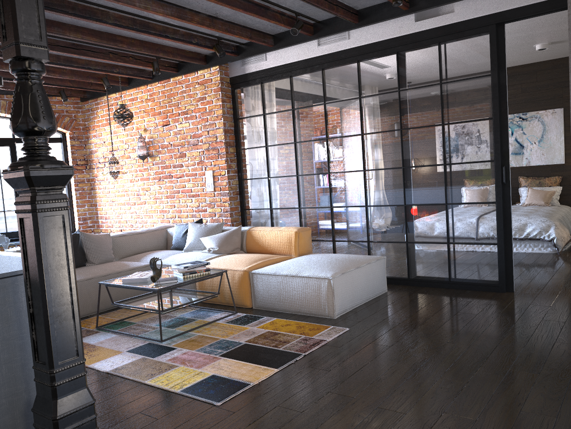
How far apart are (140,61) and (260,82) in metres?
1.44

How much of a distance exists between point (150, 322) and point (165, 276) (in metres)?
0.44

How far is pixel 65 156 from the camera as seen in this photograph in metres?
7.78

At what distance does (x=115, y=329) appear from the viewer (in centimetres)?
412

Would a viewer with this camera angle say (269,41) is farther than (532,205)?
No

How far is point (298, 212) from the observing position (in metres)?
5.74

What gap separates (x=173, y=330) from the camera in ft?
13.0

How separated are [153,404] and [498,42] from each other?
397 cm

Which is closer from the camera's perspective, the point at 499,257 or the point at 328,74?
the point at 499,257

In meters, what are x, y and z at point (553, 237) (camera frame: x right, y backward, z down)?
(3.32, -6.11, 0.24)

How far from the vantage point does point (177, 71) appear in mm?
6292

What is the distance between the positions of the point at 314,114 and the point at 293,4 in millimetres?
1285

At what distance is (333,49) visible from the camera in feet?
17.1

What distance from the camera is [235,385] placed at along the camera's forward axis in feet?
9.25

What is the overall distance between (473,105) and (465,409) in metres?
2.97

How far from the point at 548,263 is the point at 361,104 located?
280 cm

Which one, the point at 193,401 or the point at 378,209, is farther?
the point at 378,209

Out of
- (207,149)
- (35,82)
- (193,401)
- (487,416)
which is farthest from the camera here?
(207,149)

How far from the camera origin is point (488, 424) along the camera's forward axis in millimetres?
2217

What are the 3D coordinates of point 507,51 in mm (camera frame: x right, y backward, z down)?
(3139, -6985, -2341)

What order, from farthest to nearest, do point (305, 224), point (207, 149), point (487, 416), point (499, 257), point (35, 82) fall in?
point (207, 149), point (305, 224), point (499, 257), point (487, 416), point (35, 82)

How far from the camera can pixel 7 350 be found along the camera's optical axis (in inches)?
83.3

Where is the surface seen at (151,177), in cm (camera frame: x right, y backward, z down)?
(-188, -692, -56)
